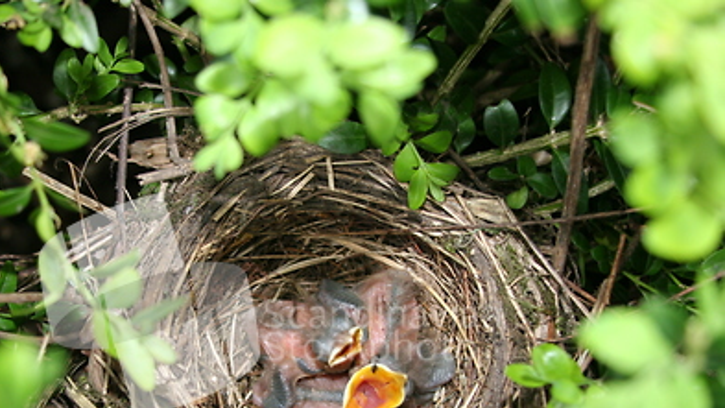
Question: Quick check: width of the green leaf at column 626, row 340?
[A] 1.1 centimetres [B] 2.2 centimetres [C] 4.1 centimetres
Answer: A

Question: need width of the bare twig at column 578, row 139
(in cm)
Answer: 0.4 centimetres

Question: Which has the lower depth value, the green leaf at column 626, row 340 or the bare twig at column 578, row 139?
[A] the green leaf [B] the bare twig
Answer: A

